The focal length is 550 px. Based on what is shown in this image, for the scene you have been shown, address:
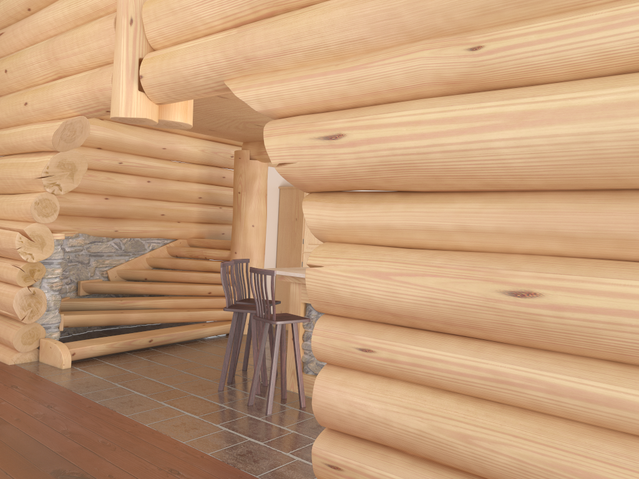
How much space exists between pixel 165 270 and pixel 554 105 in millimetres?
7299

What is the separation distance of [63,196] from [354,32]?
19.7ft

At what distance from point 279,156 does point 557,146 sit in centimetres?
172

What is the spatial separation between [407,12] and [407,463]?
248 cm

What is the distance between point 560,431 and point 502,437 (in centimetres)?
26

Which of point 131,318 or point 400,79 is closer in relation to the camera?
point 400,79

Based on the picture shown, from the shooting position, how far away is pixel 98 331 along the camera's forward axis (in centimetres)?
839

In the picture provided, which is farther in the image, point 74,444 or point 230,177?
point 230,177

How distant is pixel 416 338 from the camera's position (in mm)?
3012

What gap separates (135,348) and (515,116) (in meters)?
5.97

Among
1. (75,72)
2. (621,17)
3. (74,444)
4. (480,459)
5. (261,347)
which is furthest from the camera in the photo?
(75,72)

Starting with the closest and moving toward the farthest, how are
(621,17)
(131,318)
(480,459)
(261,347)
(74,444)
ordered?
(621,17), (480,459), (74,444), (261,347), (131,318)

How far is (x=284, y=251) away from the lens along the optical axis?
367 inches

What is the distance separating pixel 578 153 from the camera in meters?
2.42

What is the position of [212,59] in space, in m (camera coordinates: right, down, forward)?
(-0.79, -1.34, 4.11)

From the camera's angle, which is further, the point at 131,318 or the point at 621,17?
the point at 131,318

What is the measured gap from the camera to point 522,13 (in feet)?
8.86

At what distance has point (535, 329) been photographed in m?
2.56

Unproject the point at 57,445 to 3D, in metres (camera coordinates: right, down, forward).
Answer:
(-1.95, 1.54, 4.13)

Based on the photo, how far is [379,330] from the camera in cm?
318

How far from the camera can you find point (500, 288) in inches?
104

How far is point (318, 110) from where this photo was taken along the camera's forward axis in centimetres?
362

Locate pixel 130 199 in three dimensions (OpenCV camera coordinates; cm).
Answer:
(-296, -63, 866)
